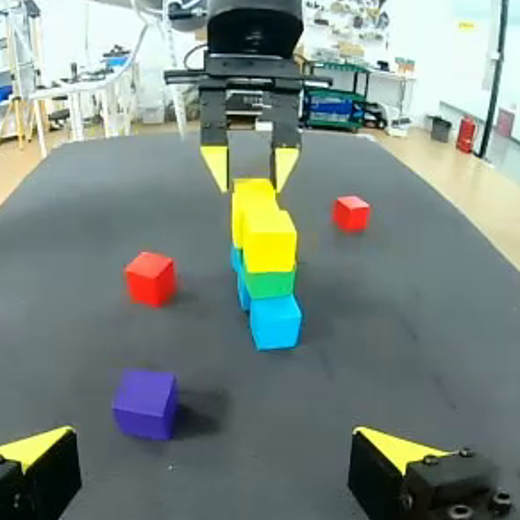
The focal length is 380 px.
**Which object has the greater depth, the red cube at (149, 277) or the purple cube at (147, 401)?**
That's the red cube.

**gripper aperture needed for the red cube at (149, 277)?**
Probably around 4.1 cm.

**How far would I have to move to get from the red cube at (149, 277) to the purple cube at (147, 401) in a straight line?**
Approximately 11.6 cm.

